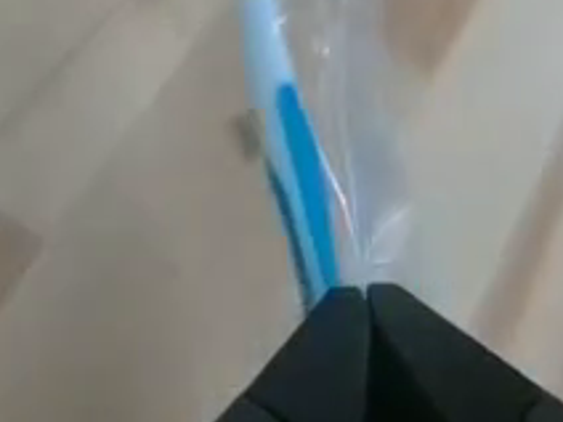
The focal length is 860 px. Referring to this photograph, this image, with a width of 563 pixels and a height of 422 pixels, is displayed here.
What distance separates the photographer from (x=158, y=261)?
0.453 feet

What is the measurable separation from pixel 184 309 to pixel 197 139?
0.03 meters

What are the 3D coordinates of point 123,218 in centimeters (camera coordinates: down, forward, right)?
(0.1, 13.6, -2.5)

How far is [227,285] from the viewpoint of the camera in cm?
14.3

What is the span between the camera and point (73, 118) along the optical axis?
0.442 ft

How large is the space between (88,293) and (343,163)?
0.05 m

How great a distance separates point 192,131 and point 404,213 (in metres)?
0.05

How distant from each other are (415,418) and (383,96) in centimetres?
9.7

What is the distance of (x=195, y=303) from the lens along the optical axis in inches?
5.51

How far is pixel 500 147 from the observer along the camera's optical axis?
0.594 ft

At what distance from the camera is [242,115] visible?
0.15 meters

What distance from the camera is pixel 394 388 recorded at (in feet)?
0.28

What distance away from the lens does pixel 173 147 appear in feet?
0.47

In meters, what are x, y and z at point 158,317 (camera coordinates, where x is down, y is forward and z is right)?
(0.017, 0.137, -0.019)

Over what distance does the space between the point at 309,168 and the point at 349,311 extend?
5.9 centimetres

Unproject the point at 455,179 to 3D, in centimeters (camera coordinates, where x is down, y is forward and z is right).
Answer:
(-0.7, 17.3, 3.5)

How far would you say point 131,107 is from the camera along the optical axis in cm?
14.0

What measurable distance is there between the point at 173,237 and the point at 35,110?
3.0cm
